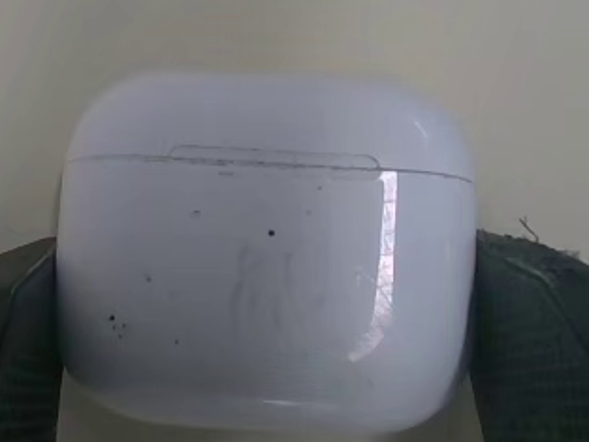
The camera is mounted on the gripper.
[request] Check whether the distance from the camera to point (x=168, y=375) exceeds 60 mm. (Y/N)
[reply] Y.
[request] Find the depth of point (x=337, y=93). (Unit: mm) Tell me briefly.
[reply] The camera is 86 mm from point (x=337, y=93).
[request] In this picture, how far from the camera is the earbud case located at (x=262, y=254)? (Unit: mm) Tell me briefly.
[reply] About 82 mm from the camera.
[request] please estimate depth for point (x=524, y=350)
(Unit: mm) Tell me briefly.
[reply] Somewhere near 81 mm.
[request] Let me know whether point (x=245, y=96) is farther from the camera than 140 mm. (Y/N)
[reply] N.
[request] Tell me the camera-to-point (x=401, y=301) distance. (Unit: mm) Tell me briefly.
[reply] Around 83 mm.
